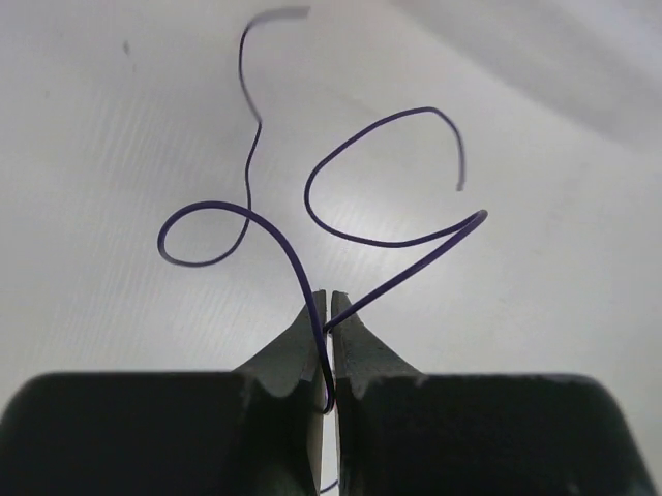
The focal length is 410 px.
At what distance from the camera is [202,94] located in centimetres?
24.3

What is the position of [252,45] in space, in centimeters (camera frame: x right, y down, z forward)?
(-4.8, -12.6, 24.3)

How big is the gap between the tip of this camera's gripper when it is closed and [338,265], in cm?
12.9

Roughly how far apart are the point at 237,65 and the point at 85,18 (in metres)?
0.085

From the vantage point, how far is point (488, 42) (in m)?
0.268

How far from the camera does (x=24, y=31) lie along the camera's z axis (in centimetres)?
22.1

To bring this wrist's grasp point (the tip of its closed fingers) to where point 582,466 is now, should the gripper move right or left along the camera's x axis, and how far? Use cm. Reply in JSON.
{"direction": "right", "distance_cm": 2.0}

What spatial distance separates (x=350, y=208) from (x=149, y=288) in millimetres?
139

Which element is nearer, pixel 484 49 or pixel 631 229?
pixel 484 49

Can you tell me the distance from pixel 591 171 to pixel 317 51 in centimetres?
21.9

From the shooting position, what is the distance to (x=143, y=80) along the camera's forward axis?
23.5 centimetres

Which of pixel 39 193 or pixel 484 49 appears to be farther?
pixel 484 49

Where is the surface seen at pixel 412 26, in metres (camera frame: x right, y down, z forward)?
(0.051, -0.146, 0.258)

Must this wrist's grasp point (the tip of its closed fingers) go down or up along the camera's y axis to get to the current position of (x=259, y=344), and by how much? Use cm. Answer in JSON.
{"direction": "down", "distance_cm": 4.4}

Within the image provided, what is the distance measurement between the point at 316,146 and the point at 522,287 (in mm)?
189

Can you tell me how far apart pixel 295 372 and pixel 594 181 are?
31.4 cm

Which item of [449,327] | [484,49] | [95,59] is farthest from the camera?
[449,327]

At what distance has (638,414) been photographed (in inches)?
13.91

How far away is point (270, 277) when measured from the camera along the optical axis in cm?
27.0

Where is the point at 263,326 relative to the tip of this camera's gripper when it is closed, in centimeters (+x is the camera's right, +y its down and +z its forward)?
(-4.6, 3.1, 12.6)

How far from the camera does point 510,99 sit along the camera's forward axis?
0.917ft

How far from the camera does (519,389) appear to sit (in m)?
0.033

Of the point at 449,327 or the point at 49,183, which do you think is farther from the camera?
the point at 449,327

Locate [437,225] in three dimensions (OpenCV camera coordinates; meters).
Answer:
(0.073, -0.020, 0.286)

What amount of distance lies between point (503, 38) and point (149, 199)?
25.3 centimetres

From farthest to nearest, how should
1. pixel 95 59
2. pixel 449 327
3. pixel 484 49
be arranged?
pixel 449 327, pixel 484 49, pixel 95 59

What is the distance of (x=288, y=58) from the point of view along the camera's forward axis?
0.248 meters
